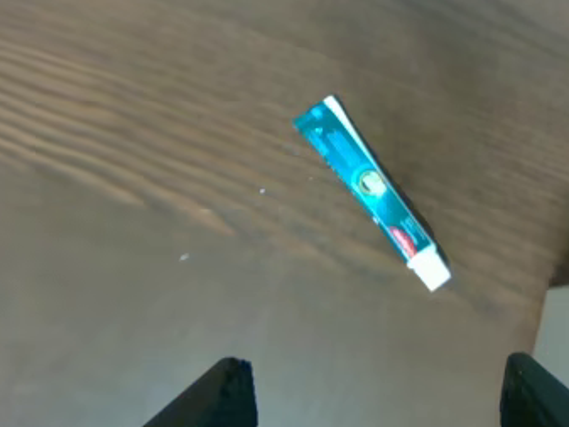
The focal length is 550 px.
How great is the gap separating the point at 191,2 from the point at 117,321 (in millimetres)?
224

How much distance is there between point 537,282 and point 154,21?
0.32 metres

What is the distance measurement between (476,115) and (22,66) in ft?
1.03

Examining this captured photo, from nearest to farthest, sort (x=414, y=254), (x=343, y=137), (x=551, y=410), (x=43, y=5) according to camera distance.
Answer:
1. (x=551, y=410)
2. (x=414, y=254)
3. (x=343, y=137)
4. (x=43, y=5)

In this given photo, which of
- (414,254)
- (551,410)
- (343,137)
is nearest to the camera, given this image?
(551,410)

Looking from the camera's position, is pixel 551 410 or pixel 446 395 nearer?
pixel 551 410

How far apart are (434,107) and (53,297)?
0.905ft

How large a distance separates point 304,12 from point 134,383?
27.1 cm

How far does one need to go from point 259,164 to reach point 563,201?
0.21m

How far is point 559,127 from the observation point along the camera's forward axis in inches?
14.34

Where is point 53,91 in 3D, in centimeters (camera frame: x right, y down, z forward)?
(-15.3, -8.2, 38.9)

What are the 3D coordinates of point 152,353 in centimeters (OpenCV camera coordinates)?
(-7.8, 8.5, 35.0)

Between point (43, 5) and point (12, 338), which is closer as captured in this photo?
point (12, 338)

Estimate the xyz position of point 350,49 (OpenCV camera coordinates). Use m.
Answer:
(0.047, -0.117, 0.384)

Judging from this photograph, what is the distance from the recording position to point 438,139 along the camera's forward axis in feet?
1.21

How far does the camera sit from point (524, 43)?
0.38m

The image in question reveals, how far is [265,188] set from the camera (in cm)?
36.7

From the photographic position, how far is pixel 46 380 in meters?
0.35

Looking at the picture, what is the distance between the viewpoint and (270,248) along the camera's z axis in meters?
0.36

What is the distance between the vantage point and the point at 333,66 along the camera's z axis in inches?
15.07

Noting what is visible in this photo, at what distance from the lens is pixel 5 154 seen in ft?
1.25

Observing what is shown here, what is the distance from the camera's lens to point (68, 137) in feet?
1.25

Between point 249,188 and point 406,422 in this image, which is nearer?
point 406,422
